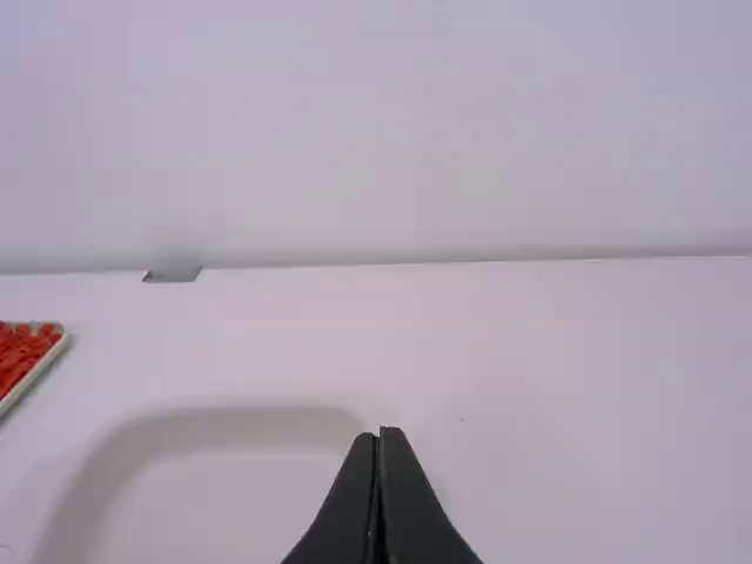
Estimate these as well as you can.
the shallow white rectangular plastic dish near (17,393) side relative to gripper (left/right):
left
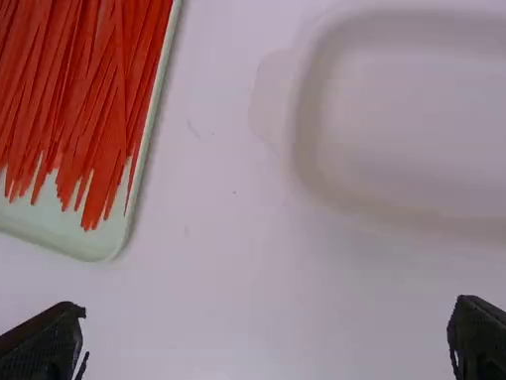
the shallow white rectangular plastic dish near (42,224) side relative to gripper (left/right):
left
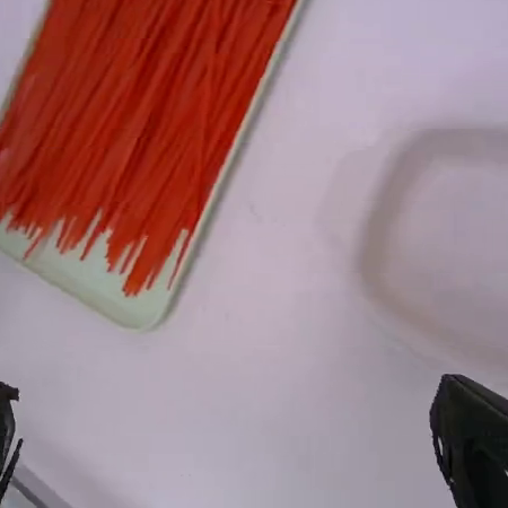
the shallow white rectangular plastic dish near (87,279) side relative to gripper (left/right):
left
